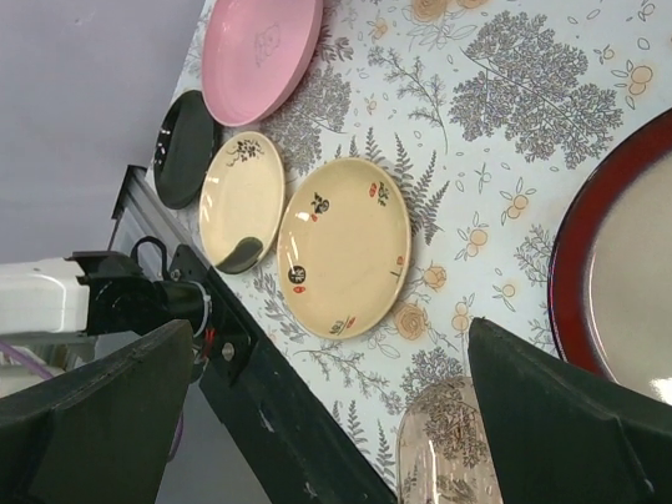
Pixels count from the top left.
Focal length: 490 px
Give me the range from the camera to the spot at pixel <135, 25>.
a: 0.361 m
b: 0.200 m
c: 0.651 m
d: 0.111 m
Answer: c: 0.651 m
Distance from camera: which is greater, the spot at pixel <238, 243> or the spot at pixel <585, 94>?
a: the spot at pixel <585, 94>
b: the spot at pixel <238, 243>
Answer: b: the spot at pixel <238, 243>
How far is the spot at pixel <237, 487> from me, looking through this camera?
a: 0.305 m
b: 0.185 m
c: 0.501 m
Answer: c: 0.501 m
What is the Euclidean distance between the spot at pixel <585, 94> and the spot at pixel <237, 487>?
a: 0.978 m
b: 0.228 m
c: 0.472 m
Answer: c: 0.472 m
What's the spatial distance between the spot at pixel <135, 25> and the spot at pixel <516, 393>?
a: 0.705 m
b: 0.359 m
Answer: a: 0.705 m
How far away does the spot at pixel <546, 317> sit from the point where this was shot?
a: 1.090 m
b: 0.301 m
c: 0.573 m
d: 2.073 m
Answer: b: 0.301 m
